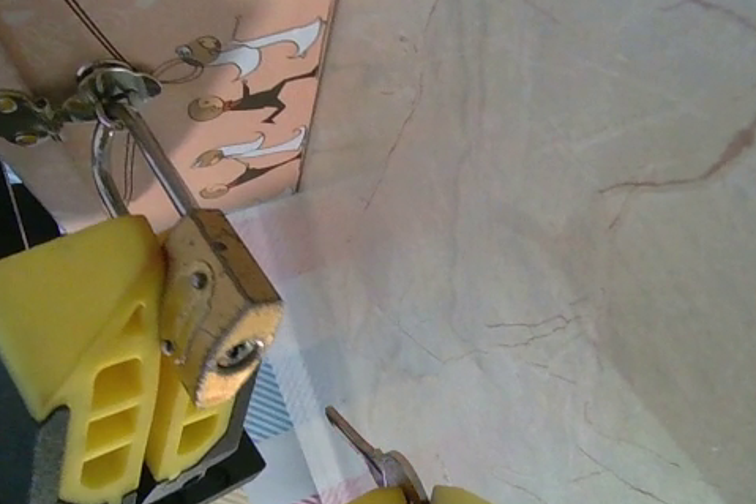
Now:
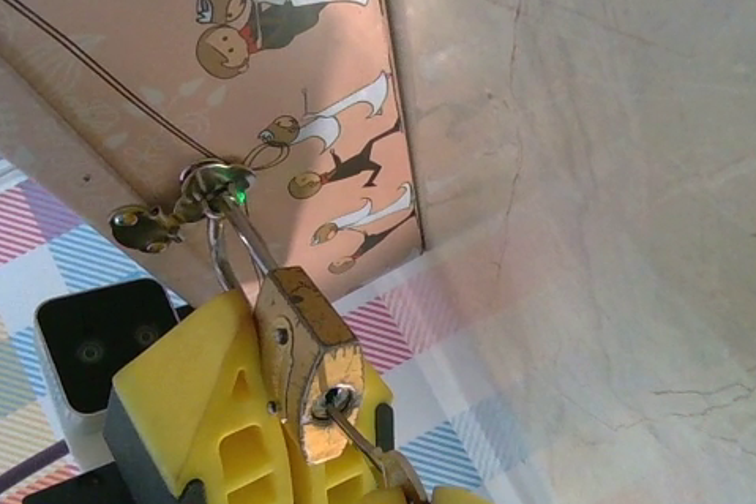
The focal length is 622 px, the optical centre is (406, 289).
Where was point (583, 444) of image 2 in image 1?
[410, 378]
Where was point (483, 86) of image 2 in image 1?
[398, 27]
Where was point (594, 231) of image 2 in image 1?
[469, 177]
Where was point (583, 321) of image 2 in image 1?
[438, 260]
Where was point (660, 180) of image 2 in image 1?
[537, 138]
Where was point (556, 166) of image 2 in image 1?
[449, 114]
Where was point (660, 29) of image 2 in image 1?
[567, 11]
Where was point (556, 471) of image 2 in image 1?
[376, 407]
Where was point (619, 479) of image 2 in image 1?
[437, 409]
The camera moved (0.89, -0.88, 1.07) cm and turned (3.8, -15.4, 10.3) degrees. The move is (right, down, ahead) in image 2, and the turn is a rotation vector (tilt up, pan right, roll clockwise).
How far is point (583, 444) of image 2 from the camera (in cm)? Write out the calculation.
Same point in image 1: (410, 378)
Lens distortion: small
With the camera's turn undone = (410, 378) rotated by (-3.8, 15.4, -10.3) degrees = (603, 407)
Disparity in y = 407 - 444 = -37 px
Pixels from centre = 407 - 289 = 118 px
Depth = (focal length * move down - pixels from centre * move ahead) / disparity = (622 * (-0.88) - 118 * 1.07) / (-37) = (-547.36 - 126.26) / (-37) = -673.62 / (-37) = 18.2 cm
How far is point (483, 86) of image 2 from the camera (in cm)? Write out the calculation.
Same point in image 1: (398, 27)
Lens distortion: small
With the camera's turn undone = (398, 27) rotated by (-3.8, 15.4, -10.3) degrees = (522, 60)
Disparity in x = 522 - 483 = 39 px
Pixels from centre = 522 - 406 = 116 px
Depth = (focal length * move right - pixels from centre * move ahead) / disparity = (622 * 0.89 - 116 * 1.07) / 39 = (553.58 - 124.12) / 39 = 429.46 / 39 = 11.0 cm
